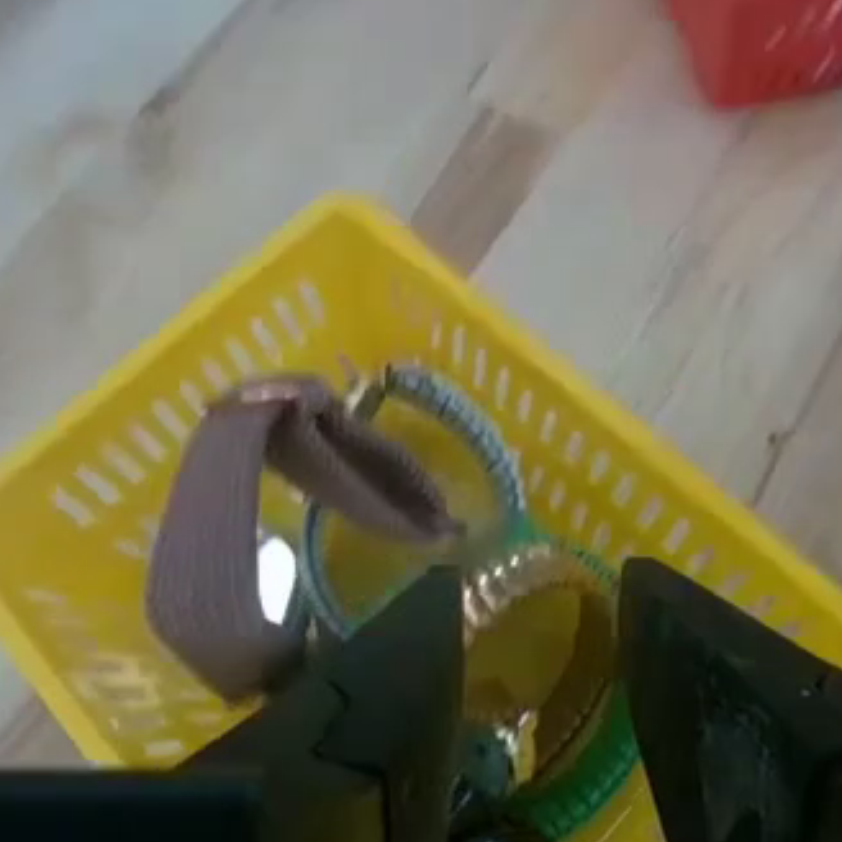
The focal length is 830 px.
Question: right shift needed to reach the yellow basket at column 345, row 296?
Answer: nope

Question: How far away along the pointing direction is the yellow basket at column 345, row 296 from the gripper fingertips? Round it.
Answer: 10 cm

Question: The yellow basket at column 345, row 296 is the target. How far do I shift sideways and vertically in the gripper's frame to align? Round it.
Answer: left: 4 cm / up: 2 cm

